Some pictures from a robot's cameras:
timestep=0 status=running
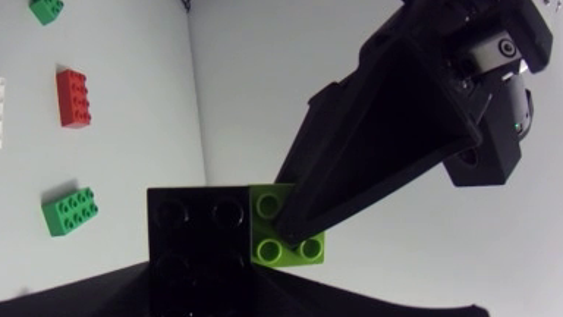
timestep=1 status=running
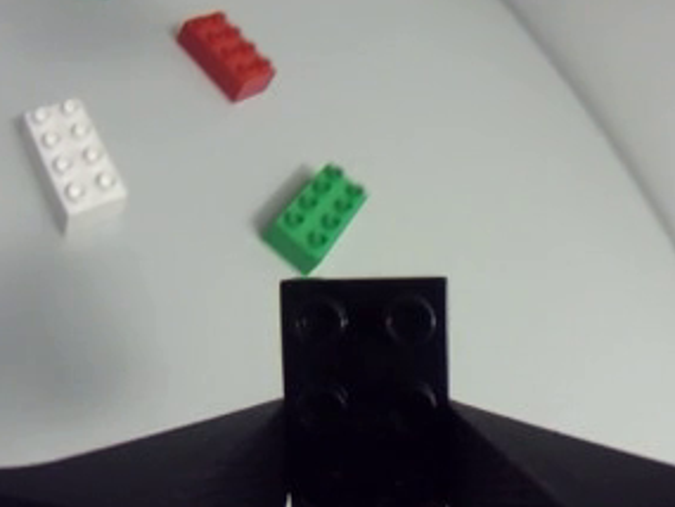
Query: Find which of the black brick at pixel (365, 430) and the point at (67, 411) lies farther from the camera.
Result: the point at (67, 411)
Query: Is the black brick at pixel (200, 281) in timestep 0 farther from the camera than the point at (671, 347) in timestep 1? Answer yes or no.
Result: no
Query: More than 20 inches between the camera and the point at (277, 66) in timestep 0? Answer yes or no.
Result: yes
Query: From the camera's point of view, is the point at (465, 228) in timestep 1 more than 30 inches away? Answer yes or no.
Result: no
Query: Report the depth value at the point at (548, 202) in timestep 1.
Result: around 18.7 inches
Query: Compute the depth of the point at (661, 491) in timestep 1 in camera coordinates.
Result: around 1.7 inches
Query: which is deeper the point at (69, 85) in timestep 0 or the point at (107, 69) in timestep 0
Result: the point at (107, 69) in timestep 0
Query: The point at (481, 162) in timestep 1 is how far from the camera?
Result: around 17.4 inches
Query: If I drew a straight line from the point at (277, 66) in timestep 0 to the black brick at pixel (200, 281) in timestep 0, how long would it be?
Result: around 34.7 inches
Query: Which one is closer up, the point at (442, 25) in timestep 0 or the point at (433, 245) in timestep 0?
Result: the point at (442, 25) in timestep 0
